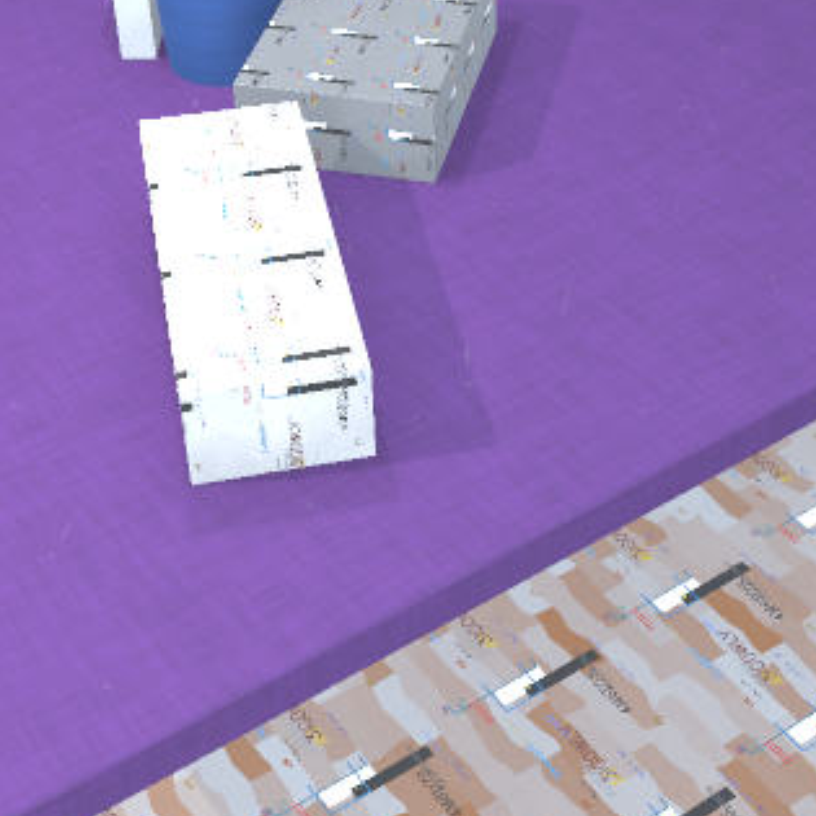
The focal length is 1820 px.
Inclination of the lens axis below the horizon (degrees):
43
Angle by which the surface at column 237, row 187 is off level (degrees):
0
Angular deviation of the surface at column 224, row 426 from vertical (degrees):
0
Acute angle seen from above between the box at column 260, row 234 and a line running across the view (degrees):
79
